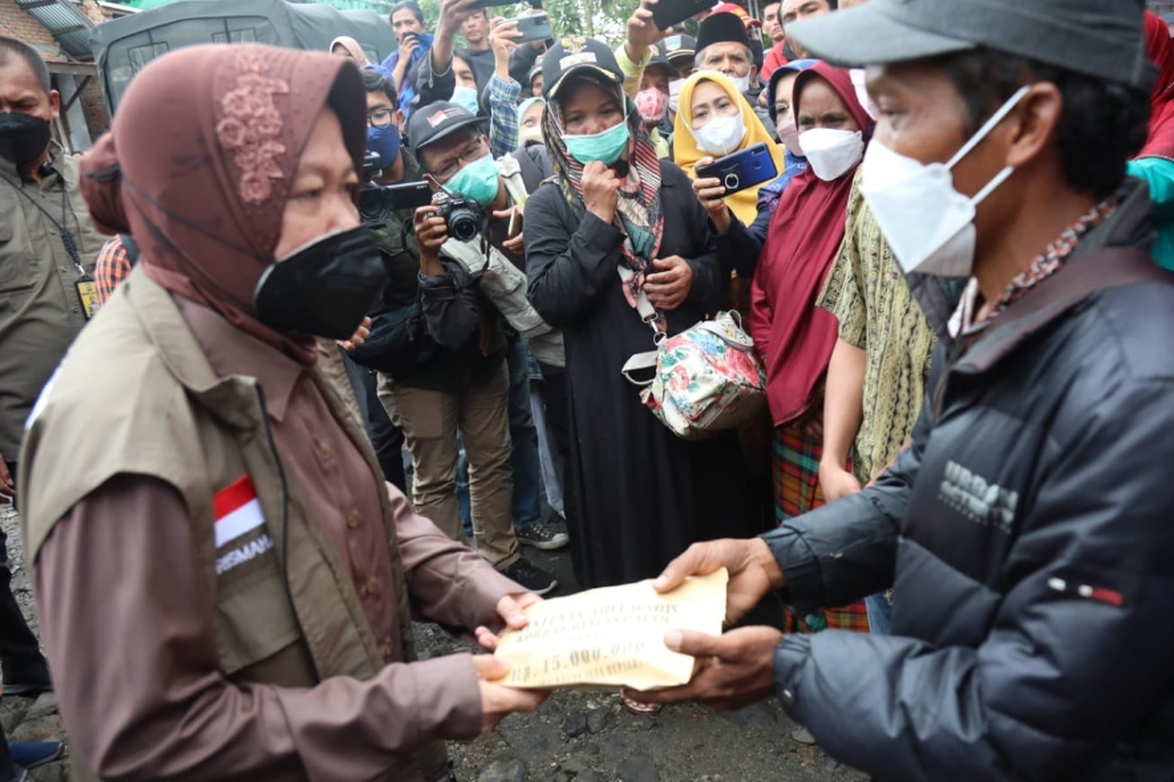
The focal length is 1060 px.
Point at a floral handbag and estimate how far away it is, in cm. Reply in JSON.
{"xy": [701, 379], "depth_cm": 229.9}
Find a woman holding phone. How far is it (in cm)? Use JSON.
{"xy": [602, 325], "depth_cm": 247.3}
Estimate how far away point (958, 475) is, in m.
1.21
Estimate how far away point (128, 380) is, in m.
1.17
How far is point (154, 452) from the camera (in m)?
1.14
